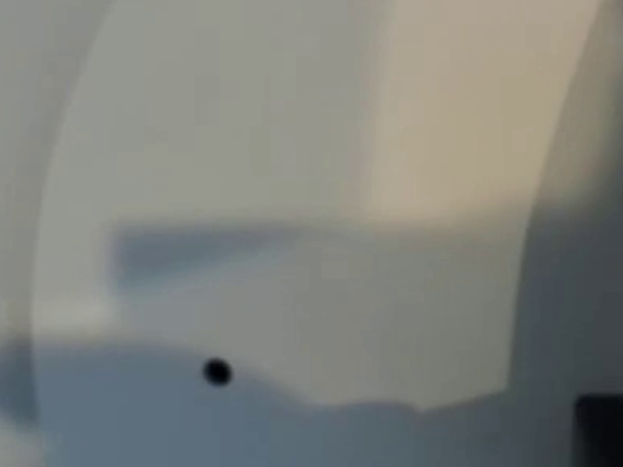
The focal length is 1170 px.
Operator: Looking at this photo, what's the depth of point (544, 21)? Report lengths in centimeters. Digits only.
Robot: 17.3
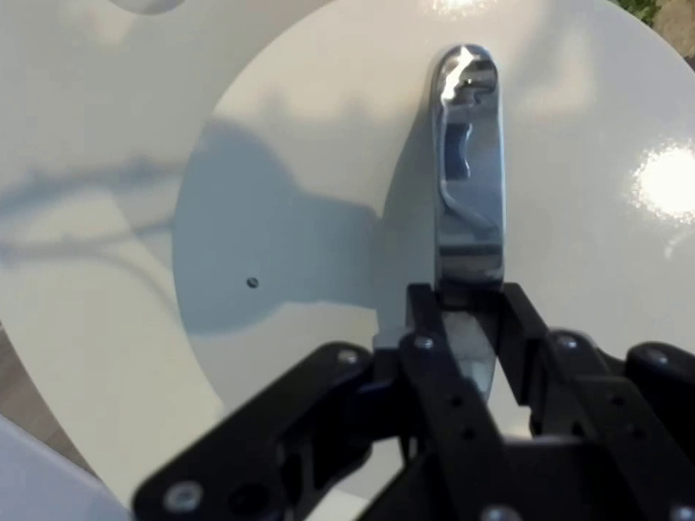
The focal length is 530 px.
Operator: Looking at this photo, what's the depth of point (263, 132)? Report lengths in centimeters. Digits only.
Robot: 18.2
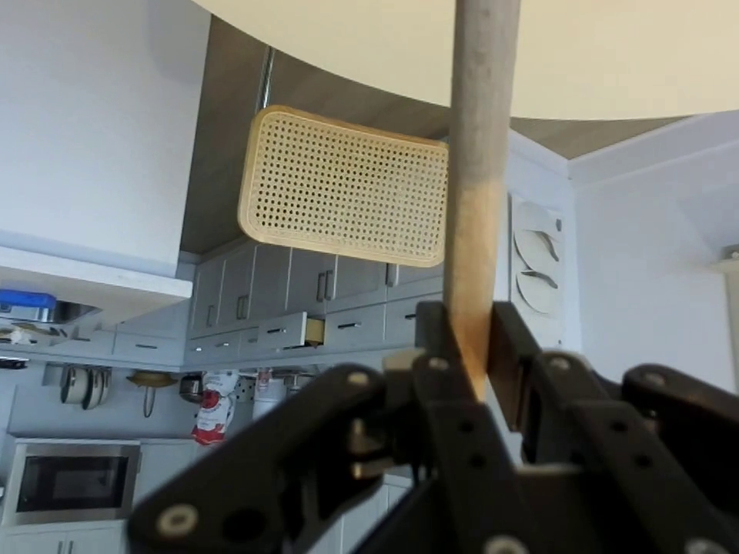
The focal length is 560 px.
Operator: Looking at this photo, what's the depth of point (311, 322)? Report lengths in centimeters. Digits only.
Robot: 263.7
